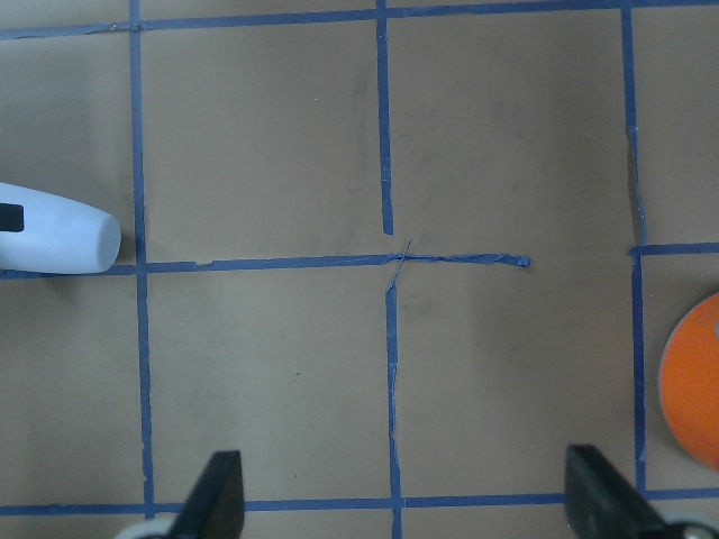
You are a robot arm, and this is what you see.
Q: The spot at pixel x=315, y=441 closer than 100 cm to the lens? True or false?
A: True
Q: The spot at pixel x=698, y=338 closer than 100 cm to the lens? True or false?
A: True
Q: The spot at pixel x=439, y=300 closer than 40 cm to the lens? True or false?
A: False
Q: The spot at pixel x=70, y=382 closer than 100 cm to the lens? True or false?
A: True
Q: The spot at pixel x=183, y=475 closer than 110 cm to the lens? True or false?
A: True
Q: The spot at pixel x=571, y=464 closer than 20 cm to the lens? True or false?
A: True
